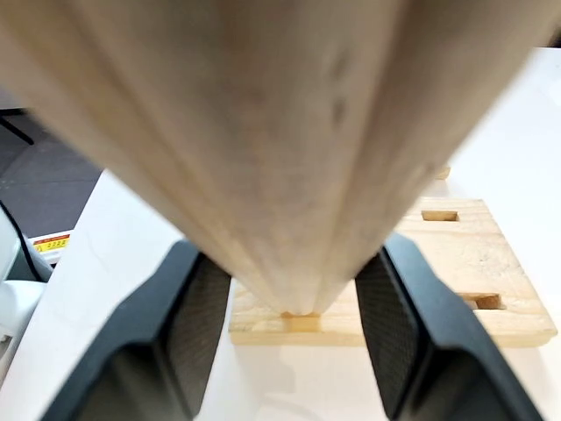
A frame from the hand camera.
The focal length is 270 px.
* **pixel (470, 284) vs pixel (365, 326) farther:** Pixel (470, 284).
* **camera proximity pixel (322, 257) vs pixel (428, 148):** Pixel (428, 148).
* **pixel (167, 79) or pixel (84, 315) in front:** Pixel (167, 79).
